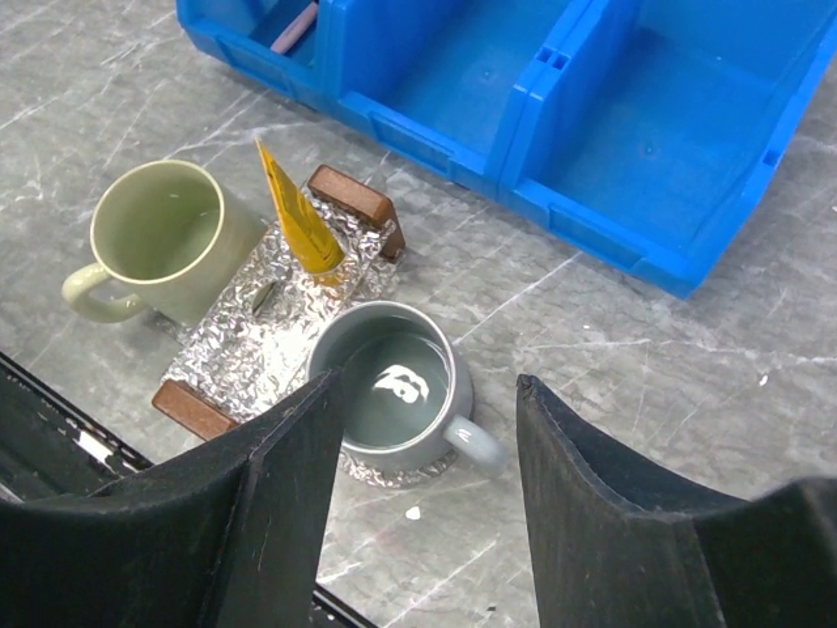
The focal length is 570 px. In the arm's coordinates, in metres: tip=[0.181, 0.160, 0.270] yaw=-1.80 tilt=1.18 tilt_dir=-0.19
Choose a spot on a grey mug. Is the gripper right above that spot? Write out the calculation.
Grey mug: pixel (396, 386)
Where the gripper would land: (468, 442)
Error right in the image ≈ -0.056 m
Error up in the image ≈ 0.046 m
Image right, in the arm's axes = (cos(yaw), sin(yaw)) = (cos(-1.80), sin(-1.80)) = (-0.227, -0.974)
Image up, in the arm's axes = (-sin(yaw), cos(yaw)) = (0.974, -0.227)
Move = error right × image right + error up × image up = -0.056 × (-0.227, -0.974) + 0.046 × (0.974, -0.227) = (0.058, 0.044) m
New position = tip + move = (0.181, 0.160) + (0.058, 0.044) = (0.239, 0.204) m
Length of the move = √(0.058² + 0.044²) = 0.073 m
Lined up (within 0.02 m)? 0.073 ≥ 0.02, so no
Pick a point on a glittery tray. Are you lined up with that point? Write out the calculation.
Glittery tray: pixel (263, 314)
Where the gripper would land: (468, 442)
Error right in the image ≈ -0.133 m
Error up in the image ≈ 0.082 m
Image right, in the arm's axes = (cos(yaw), sin(yaw)) = (cos(-1.80), sin(-1.80)) = (-0.227, -0.974)
Image up, in the arm's axes = (-sin(yaw), cos(yaw)) = (0.974, -0.227)
Move = error right × image right + error up × image up = -0.133 × (-0.227, -0.974) + 0.082 × (0.974, -0.227) = (0.110, 0.111) m
New position = tip + move = (0.181, 0.160) + (0.110, 0.111) = (0.291, 0.271) m
Length of the move = √(0.110² + 0.111²) = 0.156 m
Lined up (within 0.02 m)? 0.156 ≥ 0.02, so no
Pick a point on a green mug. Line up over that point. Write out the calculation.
Green mug: pixel (161, 229)
Where the gripper would land: (468, 442)
Error right in the image ≈ -0.233 m
Error up in the image ≈ 0.160 m
Image right, in the arm's axes = (cos(yaw), sin(yaw)) = (cos(-1.80), sin(-1.80)) = (-0.227, -0.974)
Image up, in the arm's axes = (-sin(yaw), cos(yaw)) = (0.974, -0.227)
Move = error right × image right + error up × image up = -0.233 × (-0.227, -0.974) + 0.160 × (0.974, -0.227) = (0.209, 0.191) m
New position = tip + move = (0.181, 0.160) + (0.209, 0.191) = (0.390, 0.351) m
Length of the move = √(0.209² + 0.191²) = 0.283 m
Lined up to begin with (within 0.02 m)? 0.283 ≥ 0.02, so no
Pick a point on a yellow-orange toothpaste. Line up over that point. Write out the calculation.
Yellow-orange toothpaste: pixel (300, 216)
Where the gripper would land: (468, 442)
Error right in the image ≈ -0.091 m
Error up in the image ≈ 0.121 m
Image right, in the arm's axes = (cos(yaw), sin(yaw)) = (cos(-1.80), sin(-1.80)) = (-0.227, -0.974)
Image up, in the arm's axes = (-sin(yaw), cos(yaw)) = (0.974, -0.227)
Move = error right × image right + error up × image up = -0.091 × (-0.227, -0.974) + 0.121 × (0.974, -0.227) = (0.139, 0.061) m
New position = tip + move = (0.181, 0.160) + (0.139, 0.061) = (0.320, 0.221) m
Length of the move = √(0.139² + 0.061²) = 0.152 m
Lined up to begin with (within 0.02 m)? 0.152 ≥ 0.02, so no
